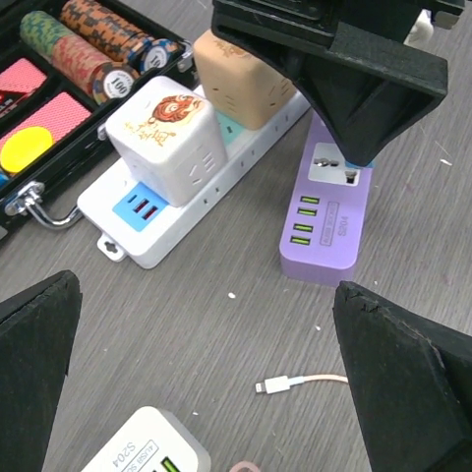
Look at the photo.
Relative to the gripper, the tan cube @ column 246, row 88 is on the right.
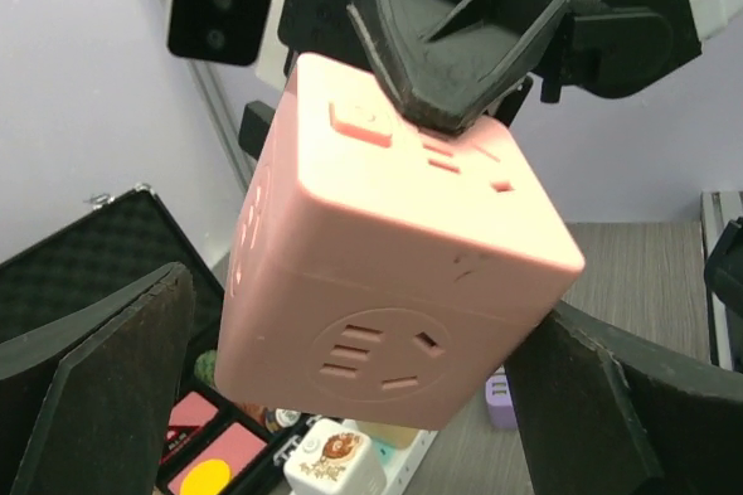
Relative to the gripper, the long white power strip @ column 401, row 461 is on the right.
